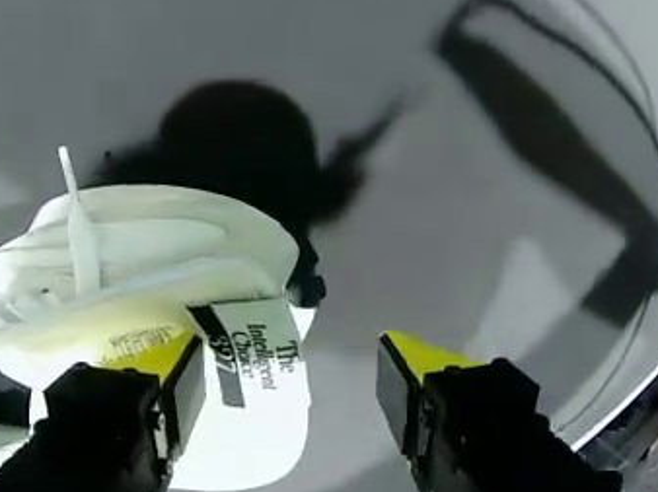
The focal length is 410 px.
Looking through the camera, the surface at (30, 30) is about 13cm away.
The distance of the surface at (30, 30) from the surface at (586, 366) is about 46cm.
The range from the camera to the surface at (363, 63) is 18cm.
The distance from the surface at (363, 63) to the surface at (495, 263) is 14cm.
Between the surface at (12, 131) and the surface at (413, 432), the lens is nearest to the surface at (413, 432).
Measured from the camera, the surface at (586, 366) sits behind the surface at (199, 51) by 15cm.
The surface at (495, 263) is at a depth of 23cm.
